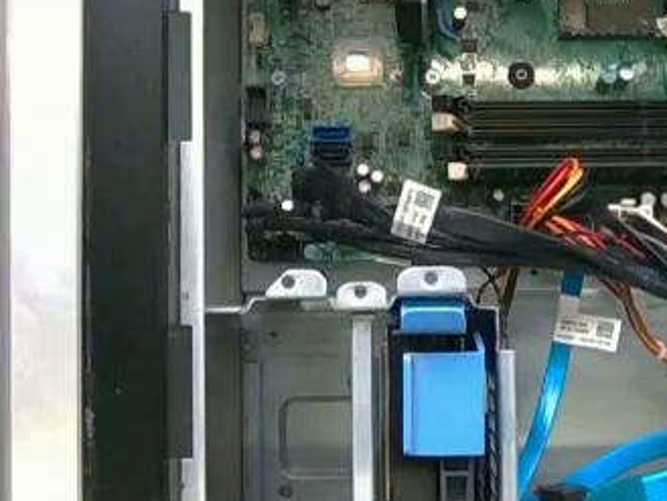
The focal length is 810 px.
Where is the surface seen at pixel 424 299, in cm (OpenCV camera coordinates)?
(2.4, 1.2, 20.6)

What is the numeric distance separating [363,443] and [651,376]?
195mm

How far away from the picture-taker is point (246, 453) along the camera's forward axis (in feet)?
1.180

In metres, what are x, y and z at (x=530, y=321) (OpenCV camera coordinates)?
(0.088, 0.032, 0.351)

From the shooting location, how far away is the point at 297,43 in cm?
35.6

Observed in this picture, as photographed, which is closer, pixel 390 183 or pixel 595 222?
pixel 595 222

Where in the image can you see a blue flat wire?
(623,489)

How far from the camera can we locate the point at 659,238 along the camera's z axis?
0.287 m

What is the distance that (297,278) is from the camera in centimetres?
20.6

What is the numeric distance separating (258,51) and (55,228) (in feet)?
0.403

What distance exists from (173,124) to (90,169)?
0.022 meters

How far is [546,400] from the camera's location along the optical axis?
29.4cm

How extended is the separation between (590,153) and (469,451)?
0.572ft

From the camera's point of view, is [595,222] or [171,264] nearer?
[171,264]

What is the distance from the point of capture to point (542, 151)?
1.090ft

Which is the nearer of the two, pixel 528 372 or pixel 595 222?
pixel 595 222

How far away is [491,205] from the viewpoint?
1.107 ft

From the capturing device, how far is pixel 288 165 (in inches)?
13.87
